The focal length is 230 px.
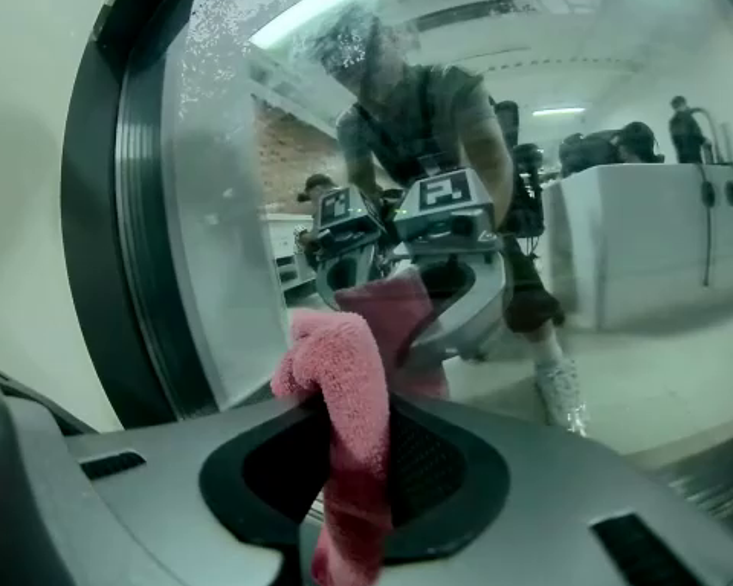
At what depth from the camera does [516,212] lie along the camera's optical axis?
697 mm

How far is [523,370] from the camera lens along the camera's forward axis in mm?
549

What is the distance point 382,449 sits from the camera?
84mm

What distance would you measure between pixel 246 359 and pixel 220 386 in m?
0.090

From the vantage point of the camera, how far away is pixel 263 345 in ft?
1.807

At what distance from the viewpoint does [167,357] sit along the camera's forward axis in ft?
1.053

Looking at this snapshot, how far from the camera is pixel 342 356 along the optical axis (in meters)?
0.080

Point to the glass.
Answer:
(596, 135)

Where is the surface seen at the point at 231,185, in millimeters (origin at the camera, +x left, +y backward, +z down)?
(326, -472, -255)

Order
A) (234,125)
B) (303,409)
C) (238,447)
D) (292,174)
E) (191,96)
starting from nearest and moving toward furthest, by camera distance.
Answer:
1. (238,447)
2. (303,409)
3. (191,96)
4. (234,125)
5. (292,174)

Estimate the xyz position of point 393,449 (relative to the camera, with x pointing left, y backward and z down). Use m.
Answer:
(-0.011, -0.087, 0.066)

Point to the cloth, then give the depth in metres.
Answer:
[345,414], 0.078 metres

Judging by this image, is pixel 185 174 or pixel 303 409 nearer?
pixel 303 409

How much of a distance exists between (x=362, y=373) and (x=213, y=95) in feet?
2.285

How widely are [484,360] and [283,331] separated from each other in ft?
1.959

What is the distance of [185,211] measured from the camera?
362mm

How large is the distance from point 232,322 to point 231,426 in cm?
48.1

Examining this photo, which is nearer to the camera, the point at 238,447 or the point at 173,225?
the point at 238,447

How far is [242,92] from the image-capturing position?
0.465 metres
